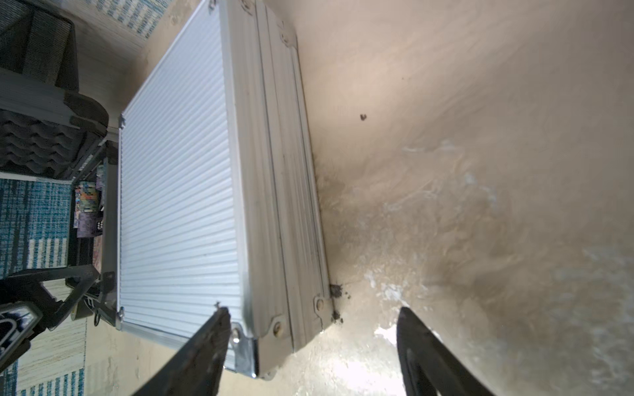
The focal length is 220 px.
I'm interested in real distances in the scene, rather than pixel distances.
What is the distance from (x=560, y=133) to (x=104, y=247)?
452 millimetres

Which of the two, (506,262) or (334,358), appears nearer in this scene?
(506,262)

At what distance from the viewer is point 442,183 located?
115 millimetres

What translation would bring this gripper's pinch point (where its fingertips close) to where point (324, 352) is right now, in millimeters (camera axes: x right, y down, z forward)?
(7, 48, 55)

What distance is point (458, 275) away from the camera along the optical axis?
10.8 centimetres

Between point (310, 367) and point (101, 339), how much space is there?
57.2 centimetres

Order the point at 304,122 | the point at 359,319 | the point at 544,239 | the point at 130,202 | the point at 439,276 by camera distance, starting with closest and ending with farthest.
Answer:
the point at 544,239 → the point at 439,276 → the point at 359,319 → the point at 304,122 → the point at 130,202

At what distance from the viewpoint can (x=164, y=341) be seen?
0.525 ft

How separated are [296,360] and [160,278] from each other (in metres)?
0.118

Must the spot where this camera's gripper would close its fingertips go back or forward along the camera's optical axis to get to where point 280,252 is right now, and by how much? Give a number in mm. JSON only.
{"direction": "forward", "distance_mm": 22}

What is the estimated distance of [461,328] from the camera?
0.107m

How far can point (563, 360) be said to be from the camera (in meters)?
0.087

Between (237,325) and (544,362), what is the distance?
0.130m

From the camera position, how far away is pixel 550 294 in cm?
9.0

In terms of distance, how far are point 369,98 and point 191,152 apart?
0.408 ft

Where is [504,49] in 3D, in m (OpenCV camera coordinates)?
(0.090, -0.064, 0.104)

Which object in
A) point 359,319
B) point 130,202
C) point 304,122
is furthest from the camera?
point 130,202

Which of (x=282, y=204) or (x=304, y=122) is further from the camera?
(x=304, y=122)

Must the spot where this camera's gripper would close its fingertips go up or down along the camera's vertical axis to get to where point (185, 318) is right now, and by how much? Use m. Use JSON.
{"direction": "down", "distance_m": 0.023}

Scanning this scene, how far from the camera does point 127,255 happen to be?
22.0 centimetres

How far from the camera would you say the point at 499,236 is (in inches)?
3.96

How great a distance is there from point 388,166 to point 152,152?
7.80 inches

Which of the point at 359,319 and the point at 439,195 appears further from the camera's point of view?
the point at 359,319

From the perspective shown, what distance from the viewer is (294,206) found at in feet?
0.440

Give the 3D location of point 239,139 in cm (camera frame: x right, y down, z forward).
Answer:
(-3.7, -2.7, 11.3)

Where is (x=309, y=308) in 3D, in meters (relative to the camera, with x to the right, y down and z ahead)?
(-0.002, 0.059, 0.126)

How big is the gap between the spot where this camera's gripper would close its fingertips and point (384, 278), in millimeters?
54
